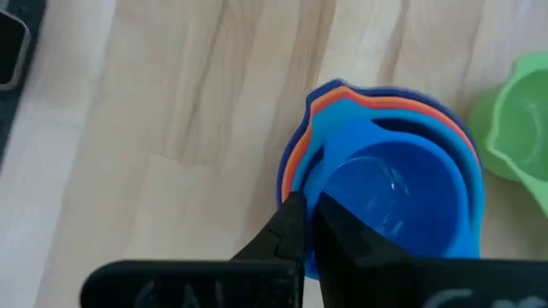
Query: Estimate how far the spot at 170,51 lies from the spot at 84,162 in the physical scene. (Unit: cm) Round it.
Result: 9 cm
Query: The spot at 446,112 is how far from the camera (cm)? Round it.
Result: 11 cm
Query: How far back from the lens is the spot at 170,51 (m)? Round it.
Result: 0.18 m
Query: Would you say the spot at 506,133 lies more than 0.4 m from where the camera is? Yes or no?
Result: No
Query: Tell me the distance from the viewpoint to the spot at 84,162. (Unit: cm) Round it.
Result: 18 cm
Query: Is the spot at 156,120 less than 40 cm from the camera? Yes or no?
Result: Yes
